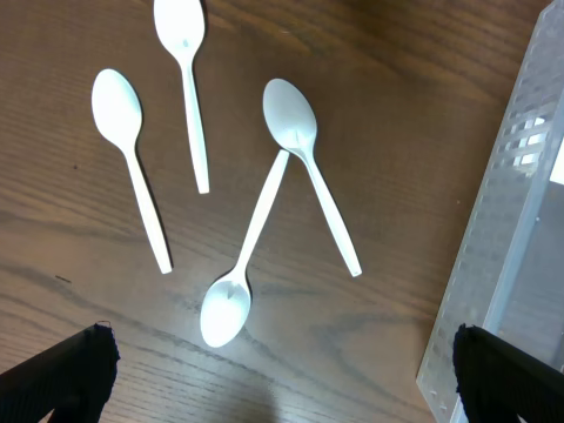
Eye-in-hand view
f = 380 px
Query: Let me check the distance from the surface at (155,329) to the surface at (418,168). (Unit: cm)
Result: Roughly 24.8 cm
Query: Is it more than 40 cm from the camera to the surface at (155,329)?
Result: No
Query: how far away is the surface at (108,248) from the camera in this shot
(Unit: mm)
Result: Roughly 305 mm
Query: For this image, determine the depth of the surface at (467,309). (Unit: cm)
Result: Roughly 26.7 cm
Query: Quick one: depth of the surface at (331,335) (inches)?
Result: Roughly 12.2 in
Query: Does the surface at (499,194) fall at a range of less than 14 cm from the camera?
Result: No
